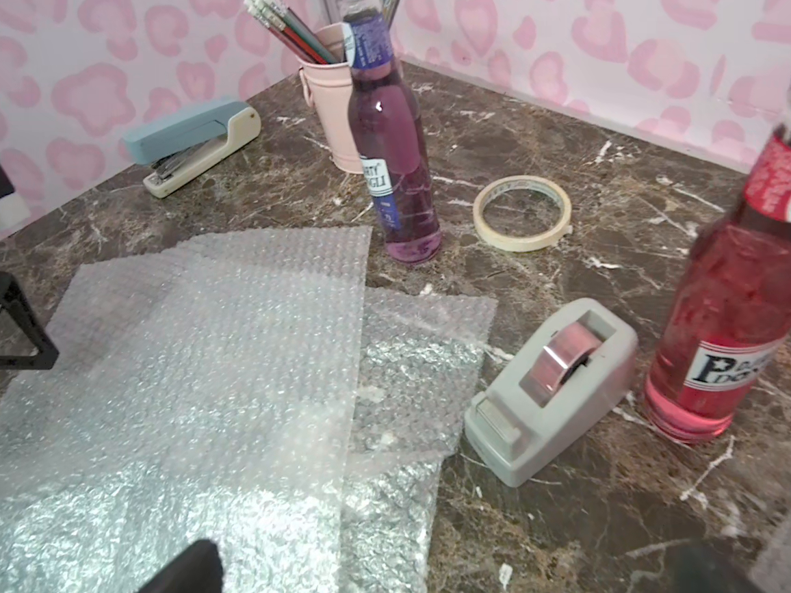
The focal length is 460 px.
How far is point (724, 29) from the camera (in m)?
0.420
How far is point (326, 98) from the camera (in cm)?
45.9
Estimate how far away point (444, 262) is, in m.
0.417
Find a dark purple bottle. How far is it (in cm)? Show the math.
Pixel: (383, 113)
Edge pixels: (350, 122), (417, 103)
Apparent span = sqrt((417 - 350)^2 + (122 - 103)^2) = 70 px
Physical span: about 5.0 cm
Depth = focal length * physical span / apparent span = 460 * 5.0 / 70 = 32.9 cm
